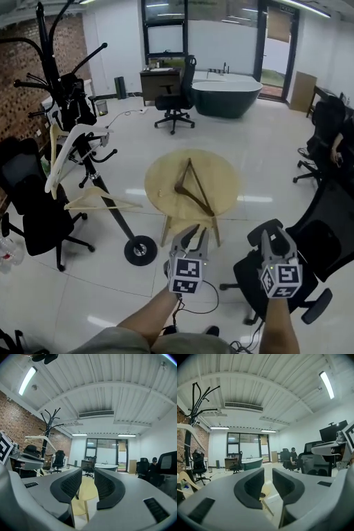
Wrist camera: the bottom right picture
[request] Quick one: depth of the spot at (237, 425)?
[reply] Close to 3972 millimetres.
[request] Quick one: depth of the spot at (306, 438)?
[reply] Close to 3053 millimetres.
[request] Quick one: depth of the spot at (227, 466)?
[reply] Close to 3027 millimetres.
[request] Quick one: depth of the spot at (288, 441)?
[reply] Close to 4599 millimetres.
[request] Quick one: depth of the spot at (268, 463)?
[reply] Close to 5288 millimetres.
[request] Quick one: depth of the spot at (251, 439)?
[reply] Close to 5239 millimetres.
